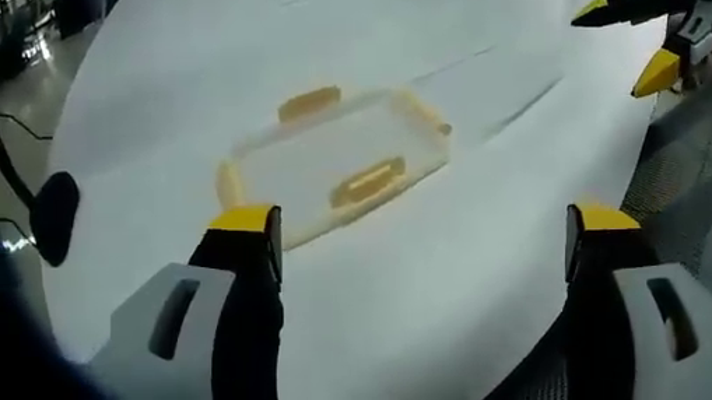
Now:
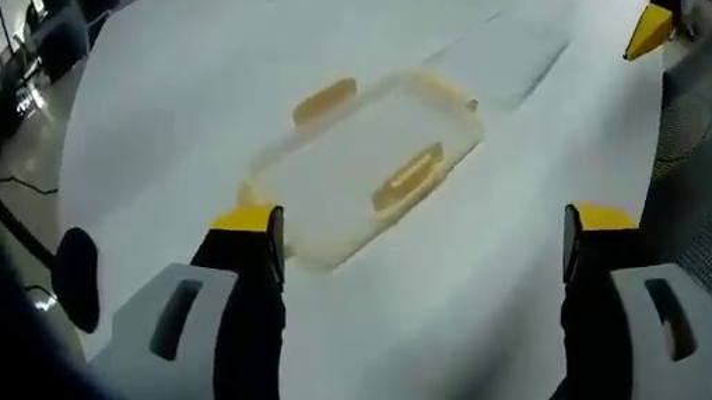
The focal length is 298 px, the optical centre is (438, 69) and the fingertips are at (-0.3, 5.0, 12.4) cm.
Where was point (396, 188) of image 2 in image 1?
[353, 190]
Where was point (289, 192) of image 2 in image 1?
[263, 179]
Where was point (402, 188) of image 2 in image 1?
[358, 191]
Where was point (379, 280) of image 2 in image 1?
[324, 270]
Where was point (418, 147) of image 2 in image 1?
[380, 157]
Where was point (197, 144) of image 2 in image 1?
[190, 125]
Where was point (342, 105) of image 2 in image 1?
[325, 110]
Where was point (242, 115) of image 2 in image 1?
[235, 105]
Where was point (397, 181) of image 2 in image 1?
[355, 184]
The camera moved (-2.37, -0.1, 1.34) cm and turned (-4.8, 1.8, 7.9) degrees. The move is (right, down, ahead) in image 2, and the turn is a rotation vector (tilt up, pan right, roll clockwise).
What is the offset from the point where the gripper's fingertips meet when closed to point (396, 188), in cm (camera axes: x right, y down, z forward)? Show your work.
In image 1: (353, 190)
Lens distortion: too large to triangulate
Depth ≈ 16.9 cm
Right of the camera ≈ -2.5 cm
Down from the camera ≈ 7.2 cm
From the fingertips = (right, down, depth) - fingertips = (-2.5, 7.2, 16.9) - (-0.3, 5.0, 12.4) = (-2.2, 2.2, 4.5) cm
Would the fingertips close on that exact spot? no
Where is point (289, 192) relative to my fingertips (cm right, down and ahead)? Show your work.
In image 1: (263, 179)
Lens distortion: too large to triangulate
Depth ≈ 18.2 cm
Right of the camera ≈ -10.8 cm
Down from the camera ≈ 8.9 cm
From the fingertips = (right, down, depth) - fingertips = (-10.8, 8.9, 18.2) - (-0.3, 5.0, 12.4) = (-10.5, 3.9, 5.8) cm
Would the fingertips close on that exact spot? no
